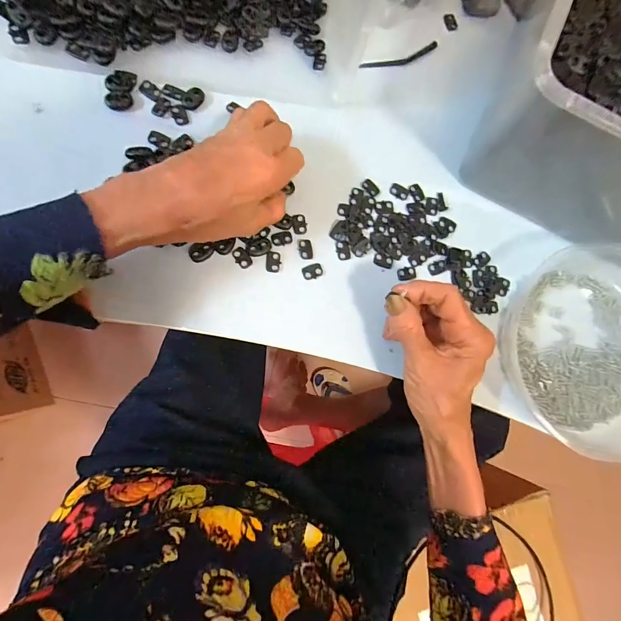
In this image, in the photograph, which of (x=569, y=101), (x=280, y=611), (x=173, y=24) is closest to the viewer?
(x=569, y=101)

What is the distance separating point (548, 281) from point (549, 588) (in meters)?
0.54

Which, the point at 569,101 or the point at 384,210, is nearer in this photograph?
the point at 569,101

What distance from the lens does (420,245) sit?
13.22 inches

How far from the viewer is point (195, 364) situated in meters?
0.42

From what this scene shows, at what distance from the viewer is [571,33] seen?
0.979 ft

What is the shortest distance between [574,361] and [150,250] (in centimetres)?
39.9

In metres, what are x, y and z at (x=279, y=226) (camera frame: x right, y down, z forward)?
(-0.028, -0.075, 0.314)

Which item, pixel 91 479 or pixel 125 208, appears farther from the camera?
pixel 91 479

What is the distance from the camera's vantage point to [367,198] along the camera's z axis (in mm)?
333

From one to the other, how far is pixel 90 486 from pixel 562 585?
713 mm

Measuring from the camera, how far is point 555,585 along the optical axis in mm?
562

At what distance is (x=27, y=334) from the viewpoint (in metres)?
0.85

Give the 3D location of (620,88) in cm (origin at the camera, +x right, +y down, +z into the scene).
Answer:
(24.1, -17.2, 27.3)

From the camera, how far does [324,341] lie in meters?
0.32

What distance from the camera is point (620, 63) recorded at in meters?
0.28

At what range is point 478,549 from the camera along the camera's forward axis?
0.27 metres

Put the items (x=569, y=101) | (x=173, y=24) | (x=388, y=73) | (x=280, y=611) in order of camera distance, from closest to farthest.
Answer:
(x=569, y=101)
(x=280, y=611)
(x=173, y=24)
(x=388, y=73)

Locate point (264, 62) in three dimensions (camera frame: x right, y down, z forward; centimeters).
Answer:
(-4.3, -23.1, 32.8)

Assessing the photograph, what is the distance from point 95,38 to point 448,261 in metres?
0.36

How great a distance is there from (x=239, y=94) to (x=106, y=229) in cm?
19.3

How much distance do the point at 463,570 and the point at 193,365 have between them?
0.33 m

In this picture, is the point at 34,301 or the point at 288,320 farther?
the point at 288,320
